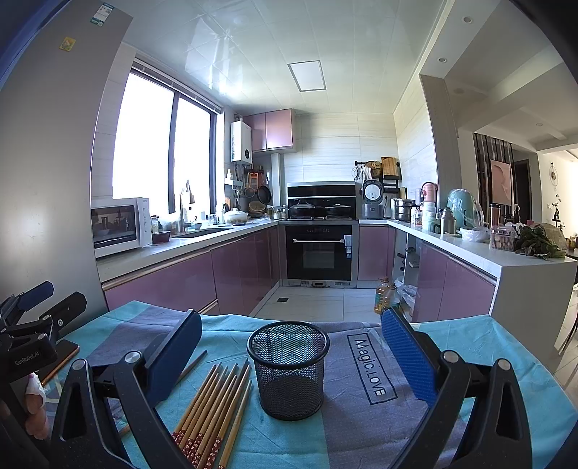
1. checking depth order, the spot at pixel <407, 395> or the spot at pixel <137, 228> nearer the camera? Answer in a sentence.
For the spot at pixel <407, 395> versus the spot at pixel <137, 228>, closer to the camera is the spot at pixel <407, 395>.
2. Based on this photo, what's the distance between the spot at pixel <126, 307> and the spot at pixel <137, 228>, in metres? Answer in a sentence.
The direct distance between the spot at pixel <126, 307> and the spot at pixel <137, 228> works out to 0.56 m.
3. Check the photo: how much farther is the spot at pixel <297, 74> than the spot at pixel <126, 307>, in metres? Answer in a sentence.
The range offset of the spot at pixel <297, 74> beyond the spot at pixel <126, 307> is 1.19 m.
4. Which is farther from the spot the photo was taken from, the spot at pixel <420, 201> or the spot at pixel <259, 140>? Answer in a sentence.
Comparing the spot at pixel <259, 140> and the spot at pixel <420, 201>, the more distant object is the spot at pixel <259, 140>.
